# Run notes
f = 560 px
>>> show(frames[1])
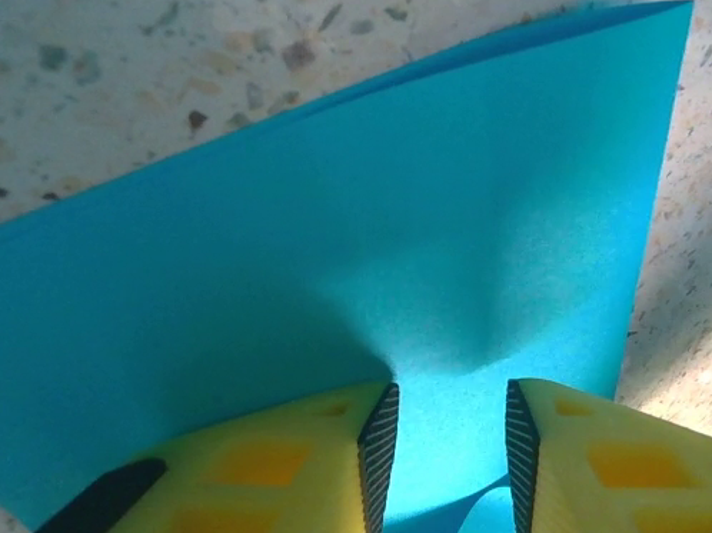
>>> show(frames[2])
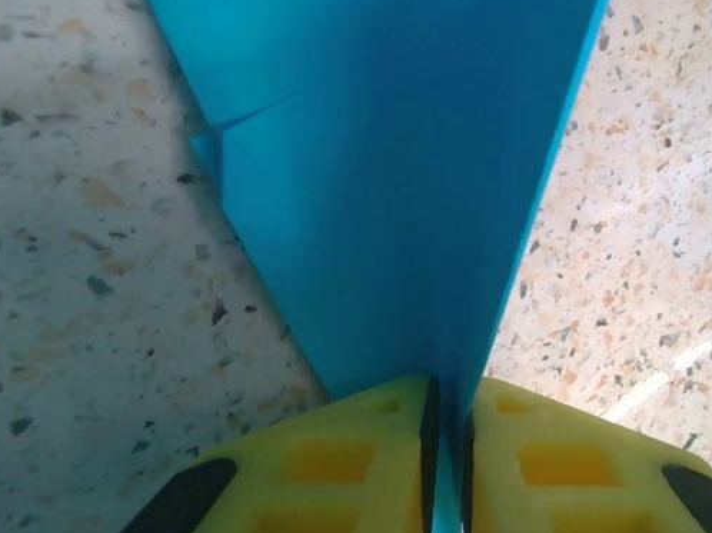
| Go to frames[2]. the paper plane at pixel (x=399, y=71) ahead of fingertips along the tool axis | 16 millimeters. |
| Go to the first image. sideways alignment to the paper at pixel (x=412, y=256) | Left 5 millimeters. |
